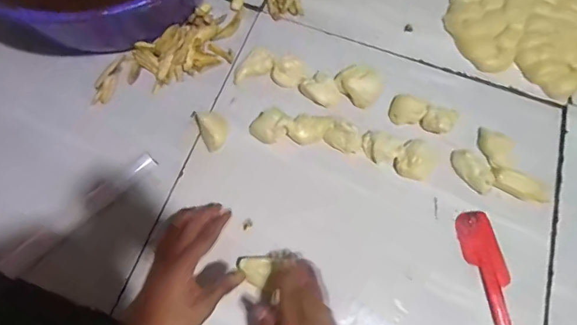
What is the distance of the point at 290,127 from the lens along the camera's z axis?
550 millimetres

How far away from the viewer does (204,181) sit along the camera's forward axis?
527 mm

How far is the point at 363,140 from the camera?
0.565 metres

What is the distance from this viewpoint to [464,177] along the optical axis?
54.9 cm

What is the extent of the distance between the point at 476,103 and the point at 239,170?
37.5 cm

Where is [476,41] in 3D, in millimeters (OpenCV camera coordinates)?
(293, -191, 626)

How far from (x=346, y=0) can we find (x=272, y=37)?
1.047 ft

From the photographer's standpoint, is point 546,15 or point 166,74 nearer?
point 166,74

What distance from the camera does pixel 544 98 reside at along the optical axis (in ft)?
2.018

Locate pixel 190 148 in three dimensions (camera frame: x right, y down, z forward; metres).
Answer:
(-0.139, -0.020, 0.545)

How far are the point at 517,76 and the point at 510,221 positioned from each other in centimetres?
22.8

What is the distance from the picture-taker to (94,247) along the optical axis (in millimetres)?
527

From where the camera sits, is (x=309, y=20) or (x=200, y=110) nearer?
(x=200, y=110)

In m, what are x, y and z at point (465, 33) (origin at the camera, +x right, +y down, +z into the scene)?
(0.278, -0.206, 0.629)

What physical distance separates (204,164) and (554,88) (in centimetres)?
53.7

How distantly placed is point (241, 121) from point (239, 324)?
268 mm

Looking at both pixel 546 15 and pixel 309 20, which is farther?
pixel 309 20

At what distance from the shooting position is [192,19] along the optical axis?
57.3 centimetres

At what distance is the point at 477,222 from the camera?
21.34 inches

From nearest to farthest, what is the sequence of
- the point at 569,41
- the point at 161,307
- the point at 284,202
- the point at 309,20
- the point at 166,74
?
the point at 161,307 → the point at 284,202 → the point at 166,74 → the point at 569,41 → the point at 309,20

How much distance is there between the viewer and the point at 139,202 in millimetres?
556

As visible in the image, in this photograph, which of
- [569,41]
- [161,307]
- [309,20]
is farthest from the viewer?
[309,20]

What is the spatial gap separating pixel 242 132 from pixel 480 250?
35.1 cm
